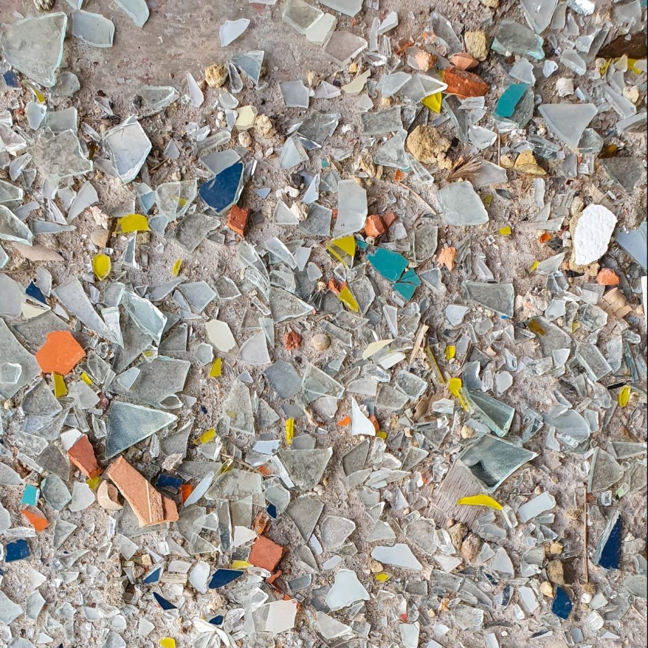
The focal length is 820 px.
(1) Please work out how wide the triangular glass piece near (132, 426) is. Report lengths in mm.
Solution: 25
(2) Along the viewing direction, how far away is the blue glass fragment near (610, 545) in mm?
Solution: 457
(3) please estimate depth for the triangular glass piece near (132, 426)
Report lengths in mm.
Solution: 456
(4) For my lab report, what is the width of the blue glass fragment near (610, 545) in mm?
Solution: 12
